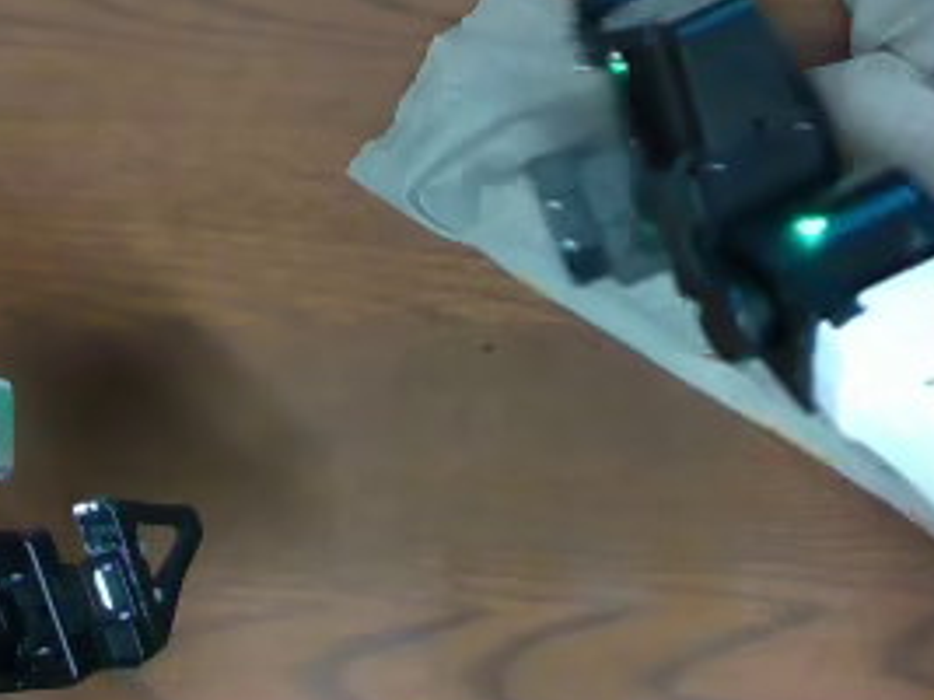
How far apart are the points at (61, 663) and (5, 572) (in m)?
0.042
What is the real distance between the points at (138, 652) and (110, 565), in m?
0.037
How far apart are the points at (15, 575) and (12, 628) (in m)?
0.023
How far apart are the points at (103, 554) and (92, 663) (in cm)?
4.3
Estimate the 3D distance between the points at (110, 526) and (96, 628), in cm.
4.4
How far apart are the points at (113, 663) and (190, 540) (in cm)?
7.1
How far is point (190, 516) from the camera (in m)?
0.693
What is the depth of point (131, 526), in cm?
63.8
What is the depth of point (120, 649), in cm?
63.7
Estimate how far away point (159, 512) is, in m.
0.670
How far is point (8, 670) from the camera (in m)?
0.639
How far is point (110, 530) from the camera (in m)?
0.628
